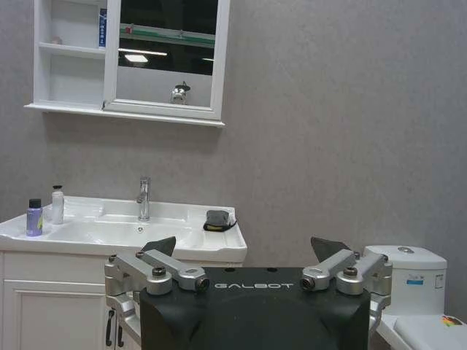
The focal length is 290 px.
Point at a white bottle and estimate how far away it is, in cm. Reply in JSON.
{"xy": [57, 195], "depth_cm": 104.8}
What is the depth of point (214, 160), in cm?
127.7
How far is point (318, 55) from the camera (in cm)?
124.3
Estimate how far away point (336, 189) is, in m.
1.325
